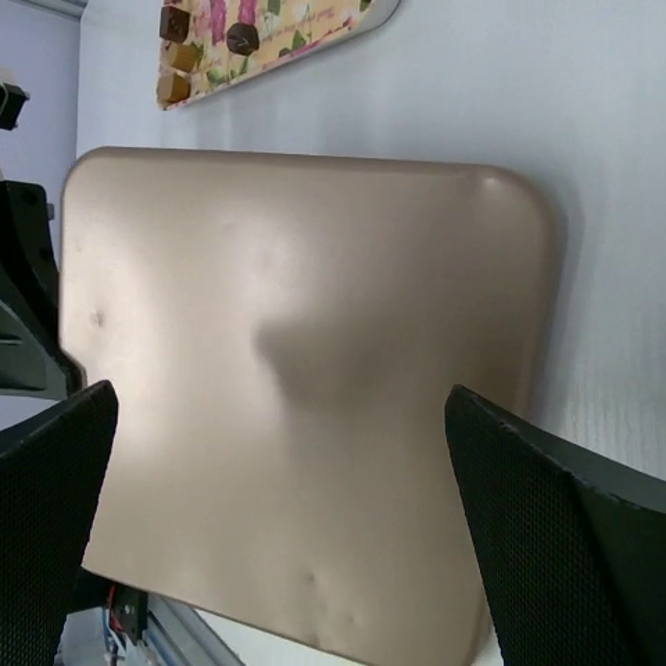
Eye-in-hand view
How far are the pincers' tips from the chocolate at <242, 38>?
Answer:
0.277 m.
